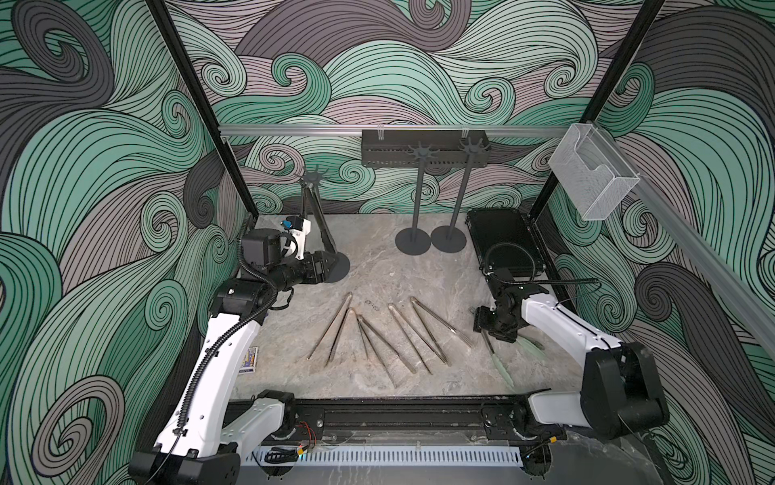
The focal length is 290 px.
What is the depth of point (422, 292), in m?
1.006
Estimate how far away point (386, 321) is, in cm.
93.6
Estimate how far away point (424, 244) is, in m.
1.141
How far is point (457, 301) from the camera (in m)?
0.985
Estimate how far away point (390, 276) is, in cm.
104.8
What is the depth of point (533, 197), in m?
1.208
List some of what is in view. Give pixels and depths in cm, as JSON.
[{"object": "right steel tongs", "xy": [393, 317], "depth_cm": 94.2}, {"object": "black base rail", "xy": [505, 417], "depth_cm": 75.5}, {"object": "centre steel tongs", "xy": [373, 340], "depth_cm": 89.6}]
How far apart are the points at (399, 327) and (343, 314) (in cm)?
18.4
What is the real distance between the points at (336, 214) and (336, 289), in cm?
37.8
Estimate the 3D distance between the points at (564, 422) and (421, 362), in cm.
37.8
